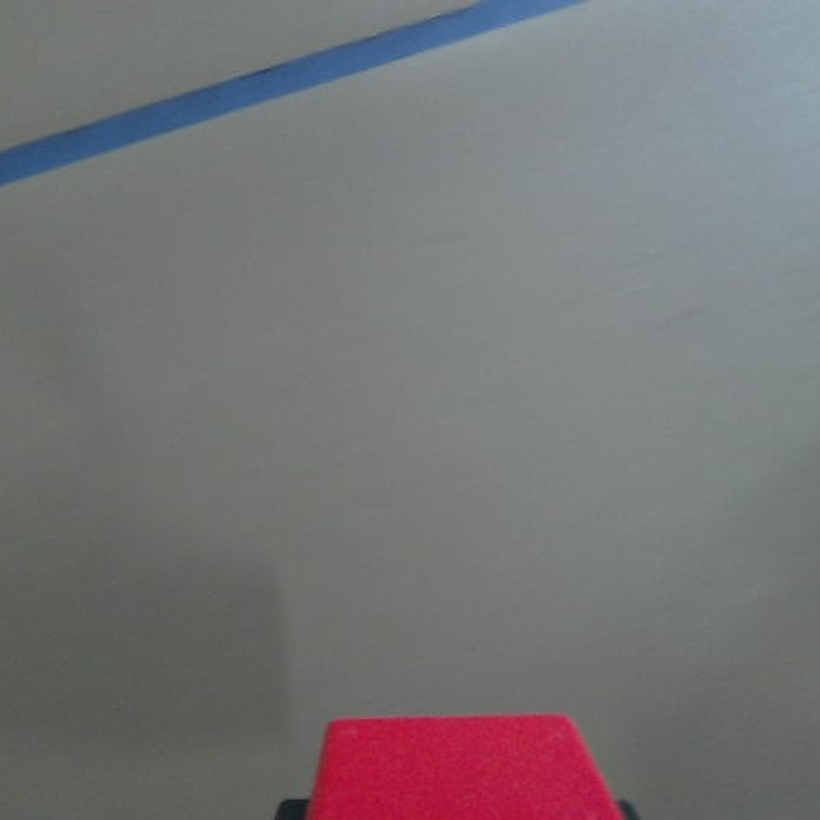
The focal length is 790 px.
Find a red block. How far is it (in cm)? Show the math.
Location: (511, 767)
Edges: (320, 767), (595, 767)
Span in the image = 595 - 320 = 275 px
Real span ≈ 4.7 cm
Depth = focal length * real span / span in the image = 790 * 4.7 / 275 = 13.5 cm
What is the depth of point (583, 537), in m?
0.255
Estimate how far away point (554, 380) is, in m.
0.256
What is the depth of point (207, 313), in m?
0.240
